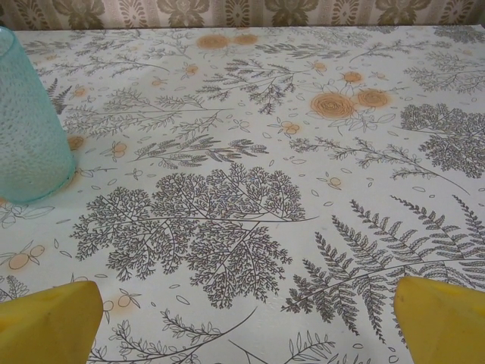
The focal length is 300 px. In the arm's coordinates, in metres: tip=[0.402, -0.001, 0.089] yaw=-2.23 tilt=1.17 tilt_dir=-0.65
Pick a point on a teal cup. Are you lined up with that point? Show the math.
Teal cup: at (26, 121)
Where the gripper would land if it went straight down: (252, 351)
Offset right in the image ≈ -0.128 m
Offset up in the image ≈ 0.107 m
Image right, in the arm's axes = (cos(yaw), sin(yaw)) = (cos(-2.23), sin(-2.23)) = (-0.612, -0.790)
Image up, in the arm's axes = (-sin(yaw), cos(yaw)) = (0.790, -0.612)
Move = offset right × image right + offset up × image up = -0.128 × (-0.612, -0.790) + 0.107 × (0.790, -0.612) = (0.163, 0.036) m
New position = tip + move = (0.402, -0.001) + (0.163, 0.036) = (0.565, 0.035) m
Distance to move = √(0.163² + 0.036²) = 0.167 m
Lined up (within 0.02 m)? 0.167 ≥ 0.02, so no
